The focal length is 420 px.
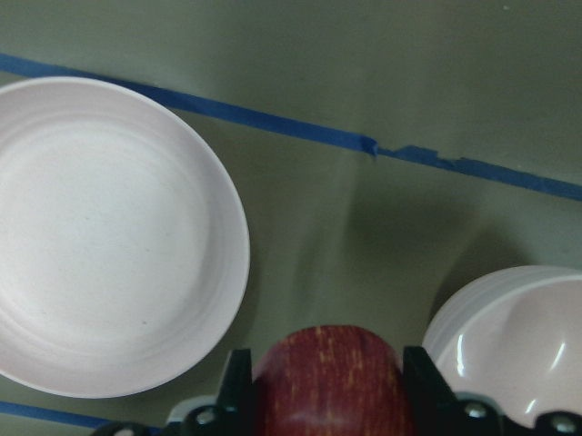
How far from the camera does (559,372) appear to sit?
29.0 cm

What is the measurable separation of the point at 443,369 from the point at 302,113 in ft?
0.651

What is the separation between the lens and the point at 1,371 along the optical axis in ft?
0.884

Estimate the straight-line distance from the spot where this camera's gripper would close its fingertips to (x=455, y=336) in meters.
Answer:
0.105

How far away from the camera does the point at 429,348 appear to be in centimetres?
25.6

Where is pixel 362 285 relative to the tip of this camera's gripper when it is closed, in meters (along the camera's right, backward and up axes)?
(0.034, -0.128, 0.011)

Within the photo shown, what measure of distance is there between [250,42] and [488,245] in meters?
0.203

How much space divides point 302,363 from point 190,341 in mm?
149

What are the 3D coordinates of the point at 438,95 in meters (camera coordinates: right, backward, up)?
(0.089, -0.260, 0.075)

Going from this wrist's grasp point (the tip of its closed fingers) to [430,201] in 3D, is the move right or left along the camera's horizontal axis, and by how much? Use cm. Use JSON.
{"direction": "right", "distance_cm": 7.7}

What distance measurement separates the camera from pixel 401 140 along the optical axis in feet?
0.872

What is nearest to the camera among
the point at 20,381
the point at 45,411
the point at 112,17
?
the point at 112,17

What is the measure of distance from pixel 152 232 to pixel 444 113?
200 mm

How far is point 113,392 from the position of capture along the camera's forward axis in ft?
0.899

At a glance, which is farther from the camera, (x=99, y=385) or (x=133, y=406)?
(x=133, y=406)

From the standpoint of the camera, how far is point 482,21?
25.0 centimetres

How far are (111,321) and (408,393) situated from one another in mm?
216

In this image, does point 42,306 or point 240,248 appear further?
point 42,306

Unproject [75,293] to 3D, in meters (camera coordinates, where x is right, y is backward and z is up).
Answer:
(-0.145, -0.279, -0.051)

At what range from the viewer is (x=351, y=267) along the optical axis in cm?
28.5

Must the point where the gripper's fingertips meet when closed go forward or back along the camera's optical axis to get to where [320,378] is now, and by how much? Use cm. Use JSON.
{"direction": "back", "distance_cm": 2.7}

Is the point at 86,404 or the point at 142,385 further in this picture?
the point at 86,404

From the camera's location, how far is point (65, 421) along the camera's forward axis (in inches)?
12.10

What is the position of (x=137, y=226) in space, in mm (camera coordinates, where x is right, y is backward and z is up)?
(-101, -270, -6)

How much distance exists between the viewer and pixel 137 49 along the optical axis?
0.248m

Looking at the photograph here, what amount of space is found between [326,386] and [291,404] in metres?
0.012

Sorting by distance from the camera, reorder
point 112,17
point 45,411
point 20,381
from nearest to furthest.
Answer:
1. point 112,17
2. point 20,381
3. point 45,411
